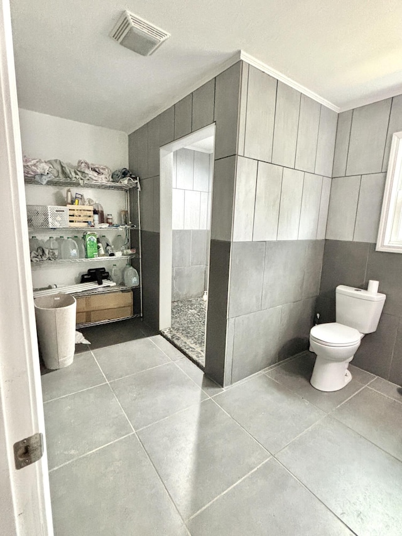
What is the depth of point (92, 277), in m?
3.080
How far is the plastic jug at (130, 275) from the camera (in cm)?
323.2
